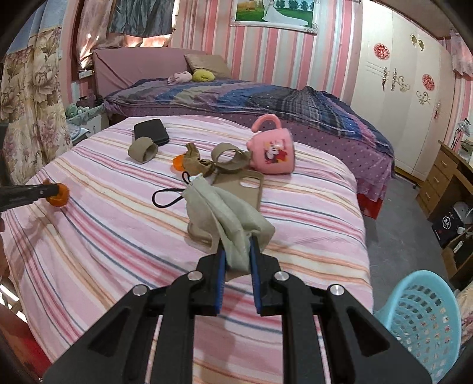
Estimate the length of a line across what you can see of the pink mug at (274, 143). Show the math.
Real size ≈ 7.6 cm
Opposite edges: (246, 146), (293, 142)
Size in pixels = sqrt((293 - 246)^2 + (146 - 142)^2) = 47 px
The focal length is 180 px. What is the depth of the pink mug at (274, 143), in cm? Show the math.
Distance from the camera = focal length * real size / size in pixels = 180 * 7.6 / 47 = 29.1 cm
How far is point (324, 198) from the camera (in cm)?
25.8
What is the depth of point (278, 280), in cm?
7.2
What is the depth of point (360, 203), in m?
0.815
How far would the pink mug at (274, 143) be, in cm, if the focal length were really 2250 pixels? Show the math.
Distance from the camera = focal length * real size / size in pixels = 2250 * 7.6 / 47 = 363.8 cm
